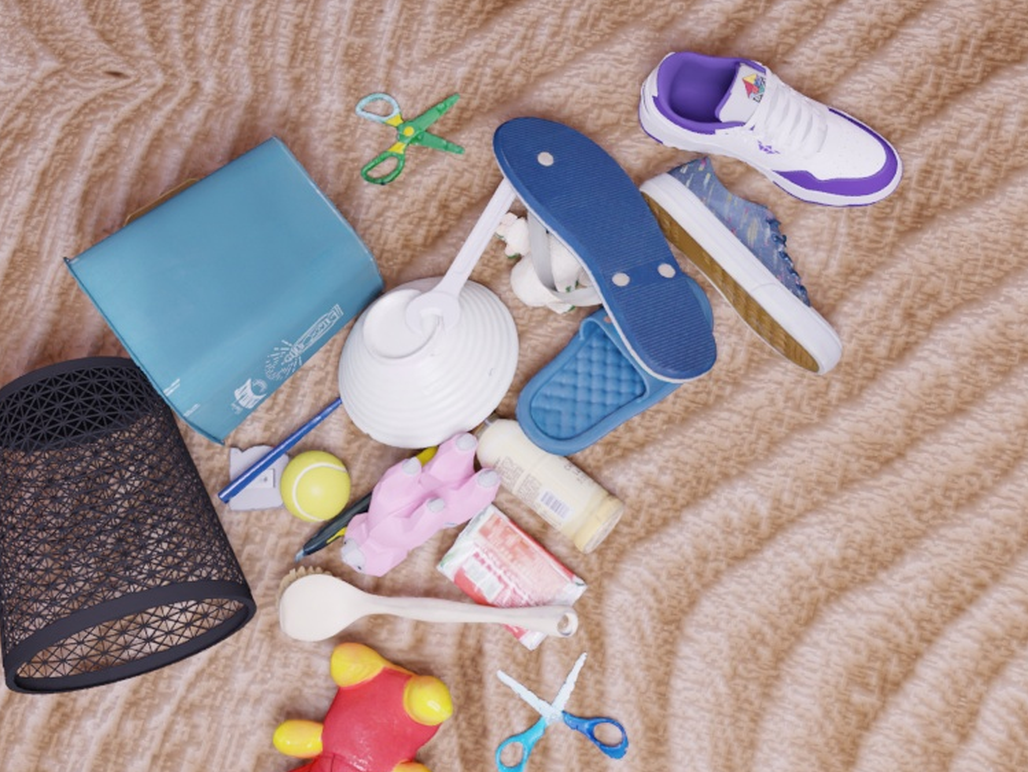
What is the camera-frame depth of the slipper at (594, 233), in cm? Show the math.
Edge pixels: (516, 118), (704, 374)
Actual span parallel to the image plane ≈ 28.1 cm
Apparent span = √((704 − 516)² + (374 − 118)²) = 318 px
Focal length ≈ 1260 px
Distance from the camera = focal length × actual span / apparent span = 1260 × 28.1 / 318 = 111.3 cm
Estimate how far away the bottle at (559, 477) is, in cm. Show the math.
Edge pixels: (480, 428), (610, 534)
Actual span parallel to the image plane ≈ 14.9 cm
Apparent span = √((610 − 480)² + (534 − 428)²) = 168 px
Distance from the camera = focal length × actual span / apparent span = 1260 × 14.9 / 168 = 111.8 cm
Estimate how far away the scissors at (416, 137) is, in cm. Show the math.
Edge pixels: (356, 104), (454, 104)
Actual span parallel to the image plane ≈ 9.8 cm
Apparent span = 454 − 356 = 98 px
Distance from the camera = focal length × actual span / apparent span = 1260 × 9.8 / 98 = 126.0 cm
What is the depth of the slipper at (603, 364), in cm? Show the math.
Edge pixels: (519, 424), (709, 301)
Actual span parallel to the image plane ≈ 20.0 cm
Apparent span = √((709 − 519)² + (424 − 301)²) = 226 px
Distance from the camera = focal length × actual span / apparent span = 1260 × 20.0 / 226 = 111.5 cm
